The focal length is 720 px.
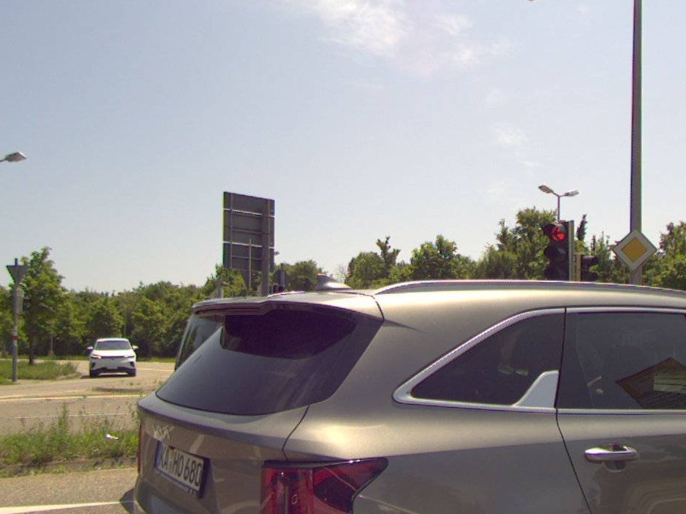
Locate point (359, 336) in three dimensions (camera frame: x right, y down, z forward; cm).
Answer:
(5, 24, 228)

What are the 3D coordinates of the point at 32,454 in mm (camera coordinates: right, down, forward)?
(-3256, 1997, 7399)

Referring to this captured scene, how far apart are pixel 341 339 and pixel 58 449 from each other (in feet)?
21.2

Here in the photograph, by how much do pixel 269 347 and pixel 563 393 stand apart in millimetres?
2126

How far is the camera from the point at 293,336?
2280mm

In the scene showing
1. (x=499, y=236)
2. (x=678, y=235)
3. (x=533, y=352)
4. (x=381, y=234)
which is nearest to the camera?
(x=533, y=352)

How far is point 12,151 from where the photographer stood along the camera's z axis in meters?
24.5

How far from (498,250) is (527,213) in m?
7.50

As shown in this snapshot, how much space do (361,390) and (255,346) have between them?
36 centimetres

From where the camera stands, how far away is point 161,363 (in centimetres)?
244

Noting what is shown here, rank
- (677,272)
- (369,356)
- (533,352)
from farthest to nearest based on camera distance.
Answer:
(677,272)
(533,352)
(369,356)

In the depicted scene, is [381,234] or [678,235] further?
[381,234]

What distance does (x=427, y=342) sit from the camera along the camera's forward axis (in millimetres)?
2404

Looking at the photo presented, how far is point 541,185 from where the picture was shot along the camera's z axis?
98.2 feet

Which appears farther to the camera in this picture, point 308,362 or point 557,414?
point 557,414

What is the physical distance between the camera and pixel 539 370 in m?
3.82

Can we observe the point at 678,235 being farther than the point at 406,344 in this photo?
Yes

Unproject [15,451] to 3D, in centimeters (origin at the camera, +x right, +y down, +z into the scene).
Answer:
(-347, 198, 749)

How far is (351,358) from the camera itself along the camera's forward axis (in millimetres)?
2229

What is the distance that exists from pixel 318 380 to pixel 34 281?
132ft

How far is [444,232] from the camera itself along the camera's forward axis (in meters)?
61.2

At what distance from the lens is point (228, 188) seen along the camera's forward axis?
89.8 feet

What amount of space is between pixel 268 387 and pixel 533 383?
7.35ft
